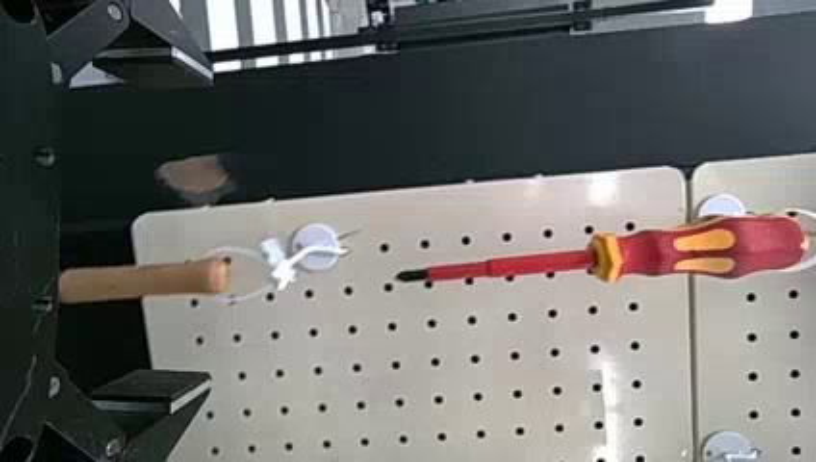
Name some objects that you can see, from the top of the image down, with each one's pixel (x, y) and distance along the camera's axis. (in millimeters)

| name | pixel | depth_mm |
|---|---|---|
| white round hook | [726, 205] | 287 |
| white round hook | [322, 235] | 300 |
| red yellow screwdriver | [716, 247] | 198 |
| wooden handle | [210, 276] | 214 |
| white pegboard | [755, 337] | 299 |
| white pegboard | [351, 360] | 309 |

